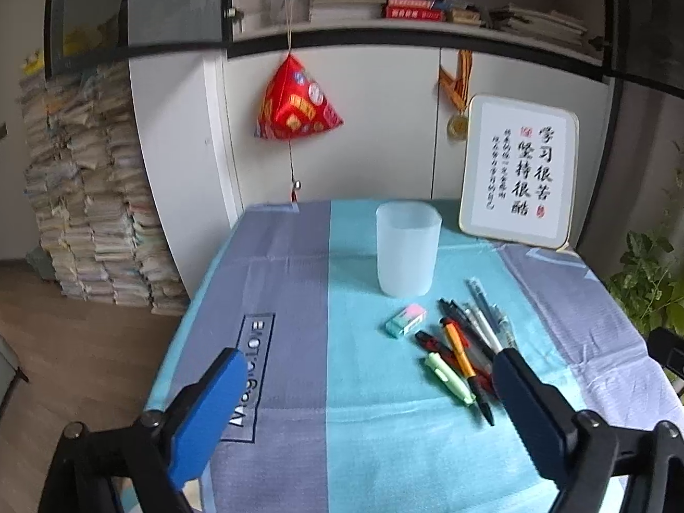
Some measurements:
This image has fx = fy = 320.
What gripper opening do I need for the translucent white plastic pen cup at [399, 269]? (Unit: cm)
Roughly 6.7 cm.
